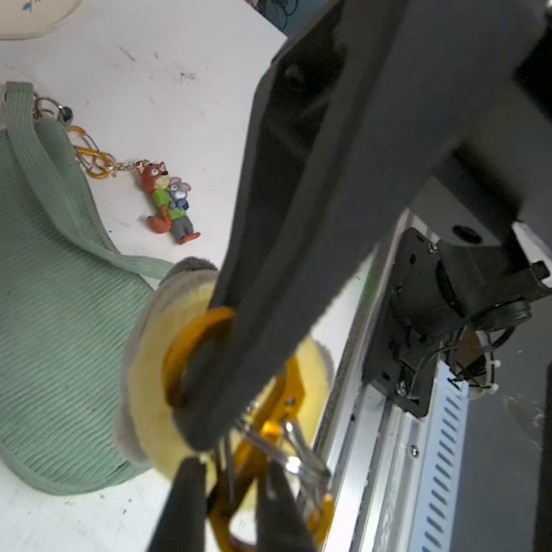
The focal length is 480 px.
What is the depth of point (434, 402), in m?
0.467
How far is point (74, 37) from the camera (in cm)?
48.7
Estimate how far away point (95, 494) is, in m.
0.311
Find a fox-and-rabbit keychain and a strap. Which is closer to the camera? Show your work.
Fox-and-rabbit keychain: pixel (164, 188), depth ~ 42.9 cm
Strap: pixel (74, 224), depth ~ 36.0 cm
Compare the depths: 36.0 < 42.9
Answer: strap
